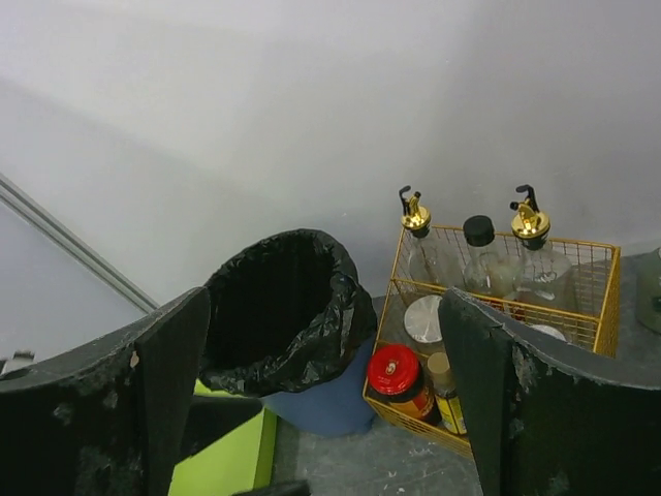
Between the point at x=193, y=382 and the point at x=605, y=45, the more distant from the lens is the point at x=605, y=45.
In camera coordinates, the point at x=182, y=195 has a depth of 75.6 cm.
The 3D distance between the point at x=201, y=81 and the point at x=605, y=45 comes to 52.6 cm.
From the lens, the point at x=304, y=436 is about 68.7 cm away.
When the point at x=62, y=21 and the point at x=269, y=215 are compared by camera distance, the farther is the point at x=269, y=215.
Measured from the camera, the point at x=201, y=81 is 58.8 cm away.
